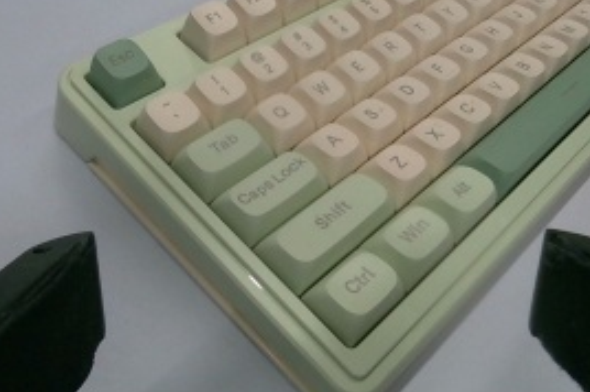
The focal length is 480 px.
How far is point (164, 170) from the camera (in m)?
0.142
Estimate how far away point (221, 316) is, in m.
0.145
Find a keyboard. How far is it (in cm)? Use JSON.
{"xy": [342, 131], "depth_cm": 15.1}
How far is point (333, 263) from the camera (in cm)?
12.7
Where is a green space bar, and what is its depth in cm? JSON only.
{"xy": [542, 120], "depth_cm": 16.3}
